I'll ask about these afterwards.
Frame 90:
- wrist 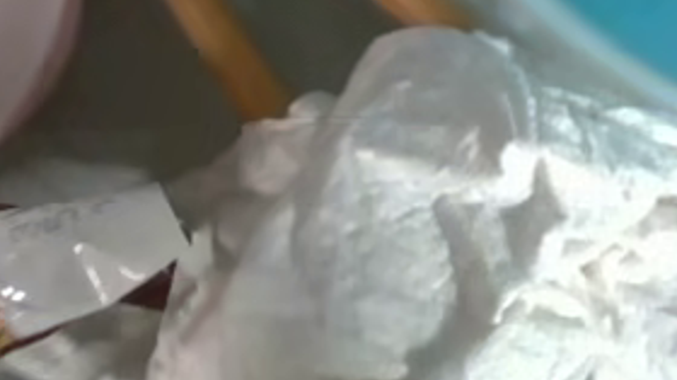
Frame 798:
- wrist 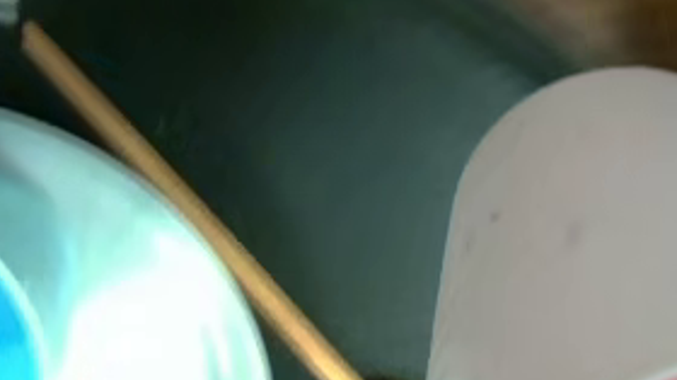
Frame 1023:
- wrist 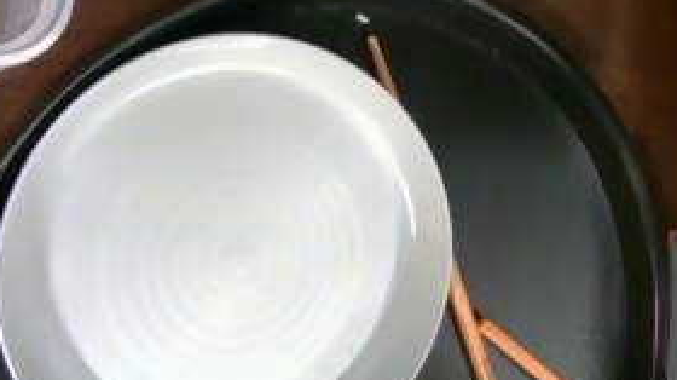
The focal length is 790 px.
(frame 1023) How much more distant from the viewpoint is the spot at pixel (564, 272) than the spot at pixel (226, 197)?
8.2 centimetres

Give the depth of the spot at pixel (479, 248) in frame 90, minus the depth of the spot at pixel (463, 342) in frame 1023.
-30.4 centimetres

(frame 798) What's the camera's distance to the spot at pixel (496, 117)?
22.3 centimetres

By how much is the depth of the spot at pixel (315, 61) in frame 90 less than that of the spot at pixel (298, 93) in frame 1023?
21.2 centimetres

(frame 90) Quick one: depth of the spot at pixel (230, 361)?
9.7 centimetres

